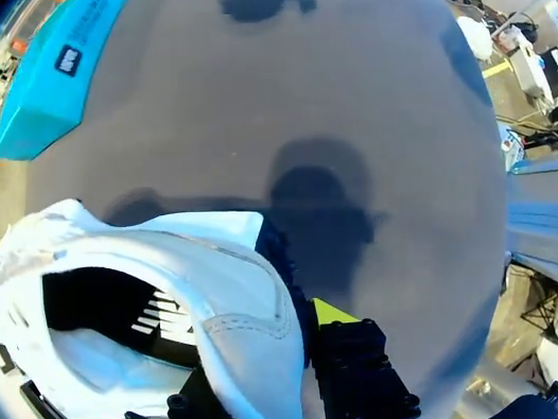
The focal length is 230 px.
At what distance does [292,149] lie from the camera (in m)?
0.215

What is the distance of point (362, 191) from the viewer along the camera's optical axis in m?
0.209

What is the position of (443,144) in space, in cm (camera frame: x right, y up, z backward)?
(18.6, 7.5, -19.7)

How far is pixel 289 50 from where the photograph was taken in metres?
0.211

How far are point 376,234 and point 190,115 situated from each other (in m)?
0.239

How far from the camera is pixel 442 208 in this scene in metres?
0.200

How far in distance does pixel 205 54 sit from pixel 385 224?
29.1 centimetres

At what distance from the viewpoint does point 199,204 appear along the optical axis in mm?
226

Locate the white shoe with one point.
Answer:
(223,282)

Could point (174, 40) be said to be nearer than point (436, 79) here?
No

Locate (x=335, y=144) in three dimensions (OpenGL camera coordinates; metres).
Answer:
(0.055, 0.064, -0.210)

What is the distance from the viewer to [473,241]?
0.641ft

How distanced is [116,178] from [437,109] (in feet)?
1.342

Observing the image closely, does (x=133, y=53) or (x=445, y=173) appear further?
(x=133, y=53)

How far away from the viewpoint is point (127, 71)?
9.22 inches

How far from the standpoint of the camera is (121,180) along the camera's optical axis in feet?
0.777

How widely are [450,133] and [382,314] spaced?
22.6 cm

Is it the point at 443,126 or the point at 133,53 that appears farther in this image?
the point at 133,53
